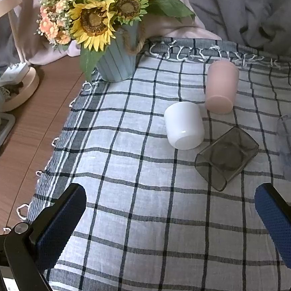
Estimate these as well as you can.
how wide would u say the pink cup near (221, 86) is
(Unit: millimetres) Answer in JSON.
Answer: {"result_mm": 66}
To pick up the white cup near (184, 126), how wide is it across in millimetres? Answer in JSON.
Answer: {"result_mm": 63}
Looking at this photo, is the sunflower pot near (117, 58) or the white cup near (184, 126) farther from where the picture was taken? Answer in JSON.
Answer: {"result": "sunflower pot"}
